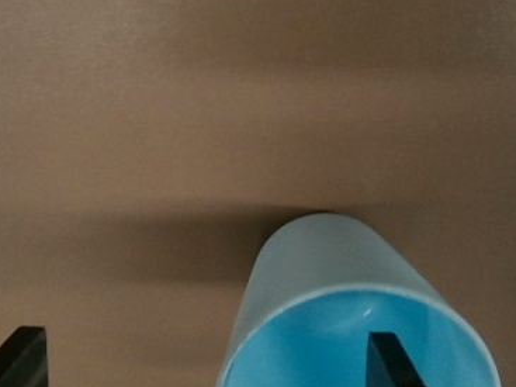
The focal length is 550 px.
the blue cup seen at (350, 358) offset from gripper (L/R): Right 0.053m
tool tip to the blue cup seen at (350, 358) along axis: 0.049m
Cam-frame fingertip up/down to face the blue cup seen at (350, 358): Down
